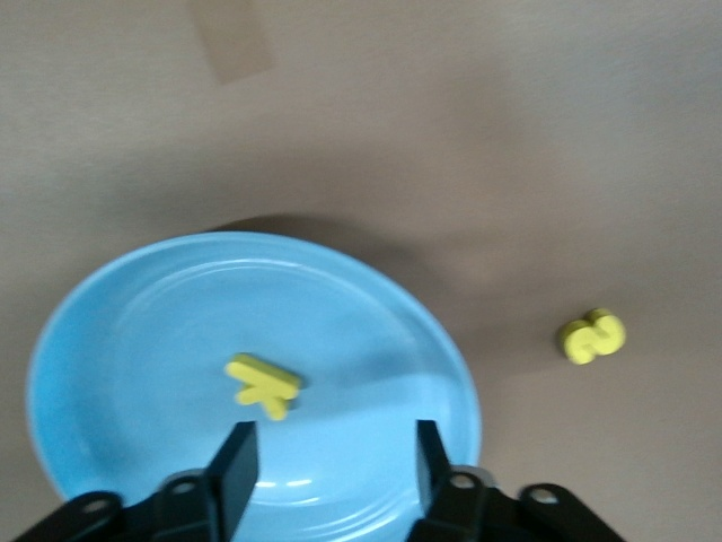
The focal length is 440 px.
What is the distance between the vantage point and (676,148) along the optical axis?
0.173 meters

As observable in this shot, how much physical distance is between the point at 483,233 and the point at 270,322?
0.100 meters

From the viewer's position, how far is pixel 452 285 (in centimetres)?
19.3

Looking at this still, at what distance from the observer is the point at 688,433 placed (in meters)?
0.220

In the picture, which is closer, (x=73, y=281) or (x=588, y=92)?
(x=588, y=92)

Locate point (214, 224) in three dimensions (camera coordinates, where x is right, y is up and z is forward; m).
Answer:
(-0.063, 0.022, 0.185)

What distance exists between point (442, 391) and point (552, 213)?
0.296ft

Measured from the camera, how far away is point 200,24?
15.9 cm

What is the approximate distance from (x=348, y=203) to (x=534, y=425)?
0.145 m

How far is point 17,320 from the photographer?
0.201 m

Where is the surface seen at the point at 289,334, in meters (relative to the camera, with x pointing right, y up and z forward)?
(-0.033, -0.026, 0.195)

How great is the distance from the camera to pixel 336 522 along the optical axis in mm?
231

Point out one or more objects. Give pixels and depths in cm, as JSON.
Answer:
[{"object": "blue plate", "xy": [112, 339], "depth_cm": 19.2}]

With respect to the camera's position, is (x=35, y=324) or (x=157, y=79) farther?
(x=35, y=324)

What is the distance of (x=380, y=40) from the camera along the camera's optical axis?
160 mm

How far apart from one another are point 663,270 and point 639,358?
44 mm

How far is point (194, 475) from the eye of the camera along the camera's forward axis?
0.389 ft

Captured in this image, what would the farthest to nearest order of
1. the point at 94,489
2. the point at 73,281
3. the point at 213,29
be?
the point at 94,489, the point at 73,281, the point at 213,29
